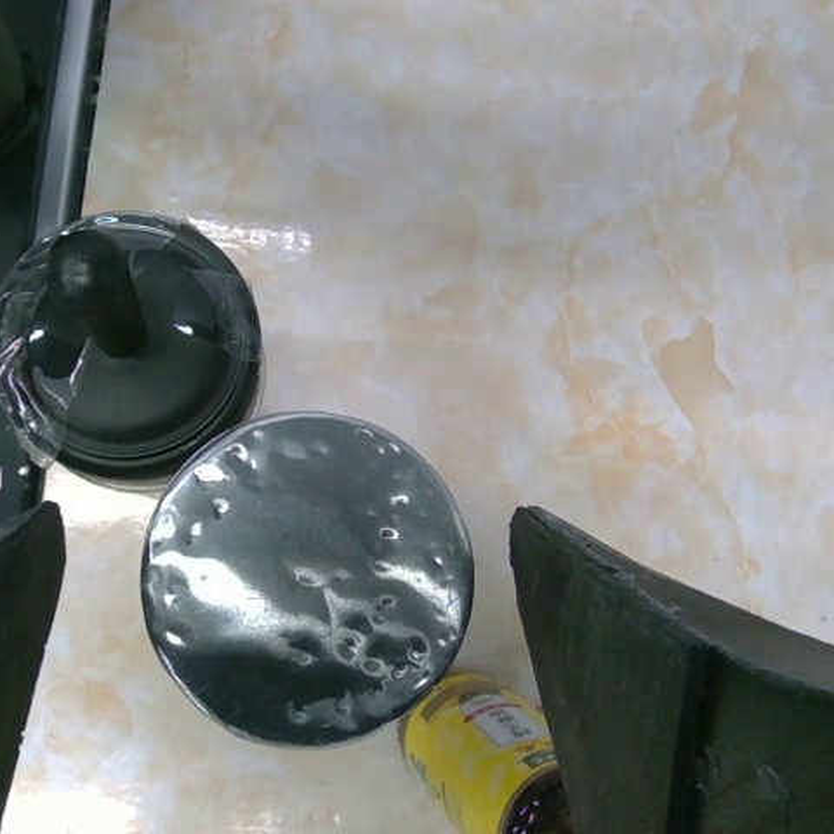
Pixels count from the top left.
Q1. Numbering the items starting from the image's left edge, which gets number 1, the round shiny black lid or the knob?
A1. the knob

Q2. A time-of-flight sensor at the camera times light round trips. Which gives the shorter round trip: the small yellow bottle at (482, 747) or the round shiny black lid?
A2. the round shiny black lid

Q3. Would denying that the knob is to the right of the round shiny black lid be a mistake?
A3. no

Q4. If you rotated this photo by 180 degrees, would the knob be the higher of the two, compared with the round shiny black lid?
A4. no

